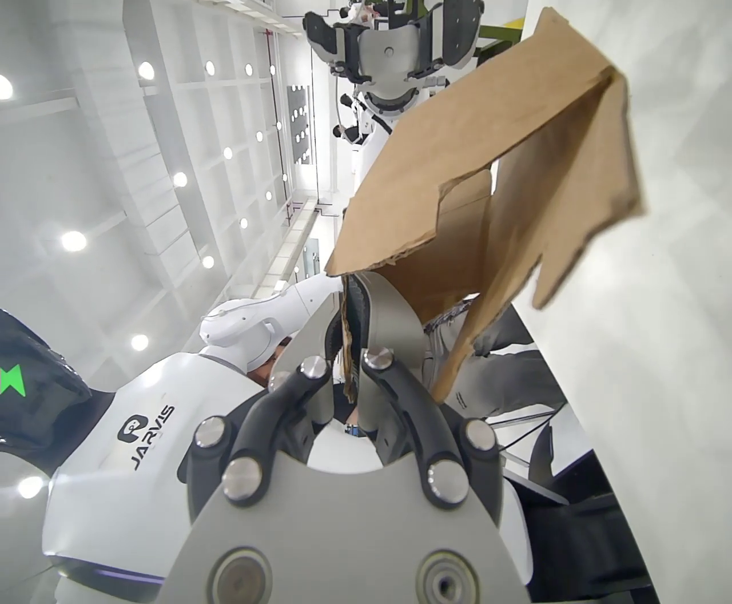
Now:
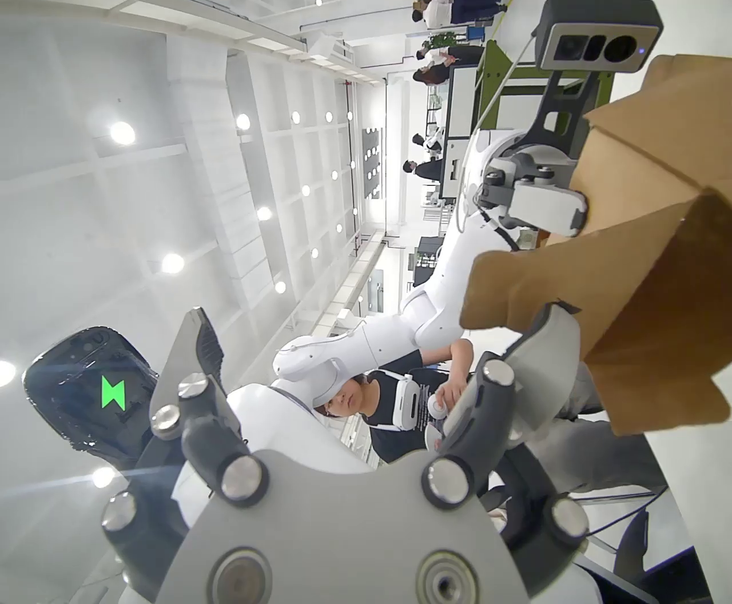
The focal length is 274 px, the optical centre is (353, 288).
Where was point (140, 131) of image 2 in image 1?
[19, 83]
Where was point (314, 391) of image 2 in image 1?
[248, 355]
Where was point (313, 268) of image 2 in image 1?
[243, 239]
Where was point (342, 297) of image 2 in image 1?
[278, 268]
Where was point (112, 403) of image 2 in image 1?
[10, 390]
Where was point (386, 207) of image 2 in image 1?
[317, 174]
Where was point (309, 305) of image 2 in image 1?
[242, 279]
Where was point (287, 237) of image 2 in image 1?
[211, 205]
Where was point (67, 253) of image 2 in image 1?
out of view
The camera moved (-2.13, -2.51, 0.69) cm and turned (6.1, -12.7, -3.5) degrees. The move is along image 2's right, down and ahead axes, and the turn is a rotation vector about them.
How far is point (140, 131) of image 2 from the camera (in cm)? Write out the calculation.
Match in image 1: (19, 83)
Lens distortion: too large to triangulate
Depth ≈ 363.5 cm
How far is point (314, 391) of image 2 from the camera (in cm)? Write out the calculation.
Match in image 1: (248, 355)
Lens distortion: small
Corrected for the turn = (248, 355) rotated by (-6.1, 12.7, 3.5) degrees = (307, 377)
Shift in y = 377 - 391 = -14 px
Pixels from centre = 377 - 288 = 89 px
Depth = (focal length * move down - pixels from centre * move ahead) / shift = (274 * (-2.51) - 89 * 0.69) / (-14) = (-687.74 - 61.41) / (-14) = -749.15 / (-14) = 53.5 cm
